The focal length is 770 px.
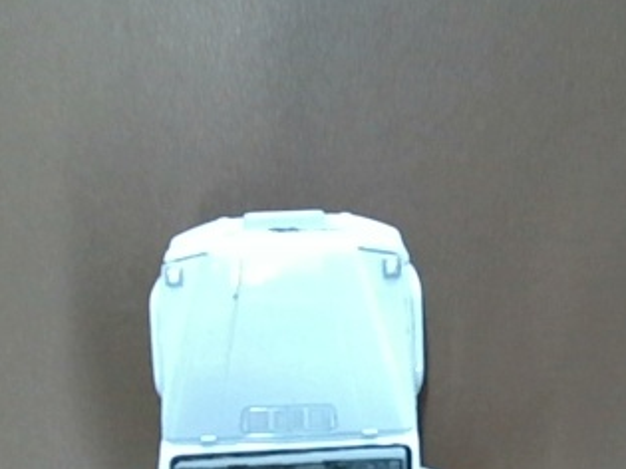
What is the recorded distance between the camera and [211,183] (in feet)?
0.54

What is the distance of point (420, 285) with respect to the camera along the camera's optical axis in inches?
6.48

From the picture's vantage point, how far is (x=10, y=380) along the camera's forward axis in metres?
0.17

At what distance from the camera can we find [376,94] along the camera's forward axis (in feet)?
0.55

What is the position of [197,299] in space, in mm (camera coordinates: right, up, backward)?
(-21, -12, -140)

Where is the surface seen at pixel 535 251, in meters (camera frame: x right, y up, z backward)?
(0.048, -0.004, -0.165)

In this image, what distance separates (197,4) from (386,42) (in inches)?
1.56

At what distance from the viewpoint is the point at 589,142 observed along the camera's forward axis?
165 mm

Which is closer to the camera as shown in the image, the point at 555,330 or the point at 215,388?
the point at 215,388

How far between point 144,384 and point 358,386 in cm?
5.3

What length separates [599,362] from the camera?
16.4 centimetres

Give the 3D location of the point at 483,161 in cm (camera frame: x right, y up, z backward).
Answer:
(3.6, 1.5, -16.6)

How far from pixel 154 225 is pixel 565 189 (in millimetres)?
88

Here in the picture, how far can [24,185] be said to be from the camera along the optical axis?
0.17m

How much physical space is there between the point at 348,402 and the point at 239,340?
2.2 cm

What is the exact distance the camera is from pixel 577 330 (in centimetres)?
16.4

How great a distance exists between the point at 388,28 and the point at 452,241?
46 millimetres

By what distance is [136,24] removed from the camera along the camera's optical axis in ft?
0.55

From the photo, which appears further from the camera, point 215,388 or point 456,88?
point 456,88

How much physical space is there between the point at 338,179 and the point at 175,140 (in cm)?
3.5
